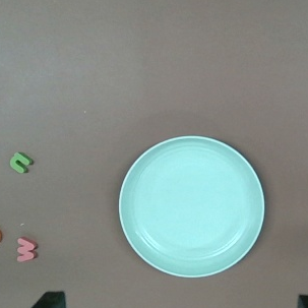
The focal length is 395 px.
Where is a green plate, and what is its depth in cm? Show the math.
Pixel: (190, 206)
Edge pixels: (119, 207), (264, 207)
Size in the image = 264 - 119 = 145 px
Real size ≈ 20.0 cm
Depth = focal length * real size / size in the image = 395 * 20.0 / 145 = 54.5 cm
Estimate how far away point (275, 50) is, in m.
0.531
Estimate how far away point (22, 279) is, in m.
0.585
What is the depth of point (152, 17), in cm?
52.8
